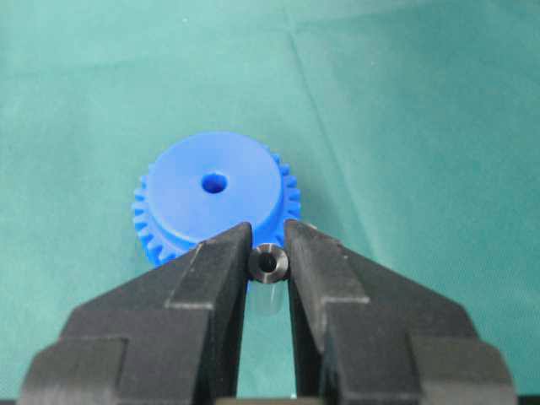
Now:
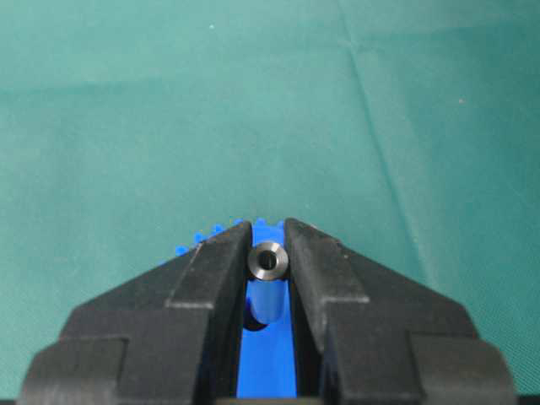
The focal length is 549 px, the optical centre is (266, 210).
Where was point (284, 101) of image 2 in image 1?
[241, 69]
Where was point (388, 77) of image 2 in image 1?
[319, 49]
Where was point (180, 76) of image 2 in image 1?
[162, 56]
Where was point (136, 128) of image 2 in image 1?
[130, 92]
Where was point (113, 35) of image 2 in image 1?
[110, 30]
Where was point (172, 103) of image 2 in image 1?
[157, 74]
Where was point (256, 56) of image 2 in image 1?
[220, 40]
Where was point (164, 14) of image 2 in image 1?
[149, 15]
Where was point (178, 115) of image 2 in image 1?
[161, 82]
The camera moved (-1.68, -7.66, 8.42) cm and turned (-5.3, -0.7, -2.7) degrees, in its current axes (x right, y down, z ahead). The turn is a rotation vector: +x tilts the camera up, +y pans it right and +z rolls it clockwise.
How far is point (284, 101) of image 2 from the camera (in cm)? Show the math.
In image 1: (241, 69)
Lens distortion: small
With the camera's turn undone = (241, 69) rotated by (5.3, 0.7, 2.7) degrees = (255, 13)
Parallax in y = 13 - 101 = -88 px
Pixels from centre = 13 - 210 = -197 px
Depth = (focal length * move down - pixels from centre * move ahead) / parallax = (549 * (-7.66) - (-197) * 8.42) / (-88) = (-4205.34 - (-1658.74)) / (-88) = -2546.6 / (-88) = 28.9 cm
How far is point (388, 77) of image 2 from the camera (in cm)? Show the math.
In image 1: (319, 49)
Lens distortion: small
With the camera's turn undone = (319, 49) rotated by (5.3, 0.7, 2.7) degrees = (337, -5)
Parallax in y = -5 - 77 = -82 px
Pixels from centre = -5 - 210 = -215 px
Depth = (focal length * move down - pixels from centre * move ahead) / parallax = (549 * (-7.66) - (-215) * 8.42) / (-82) = (-4205.34 - (-1810.3)) / (-82) = -2395.04 / (-82) = 29.2 cm
